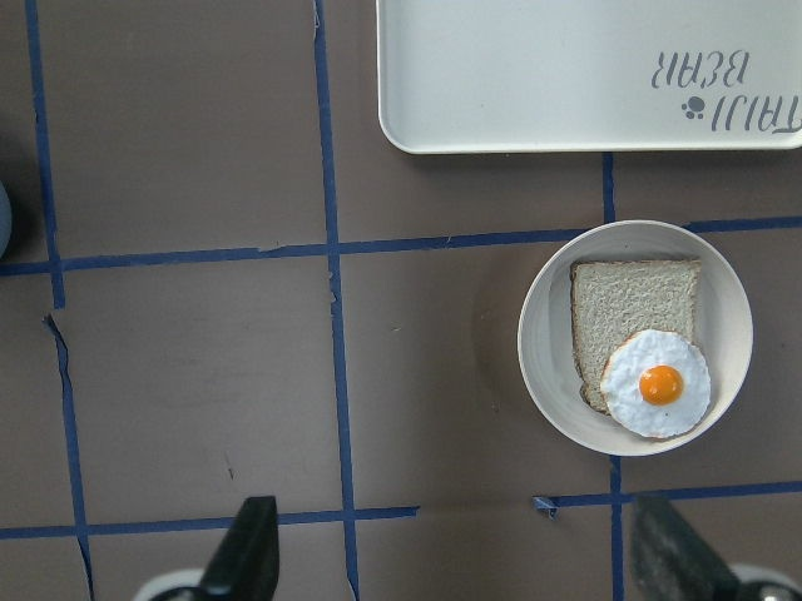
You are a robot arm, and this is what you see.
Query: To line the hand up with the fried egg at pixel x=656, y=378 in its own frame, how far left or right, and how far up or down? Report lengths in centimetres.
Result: Right 19.4 cm, down 4.2 cm
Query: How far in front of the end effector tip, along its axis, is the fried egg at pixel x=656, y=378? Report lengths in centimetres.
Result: 32.1 cm
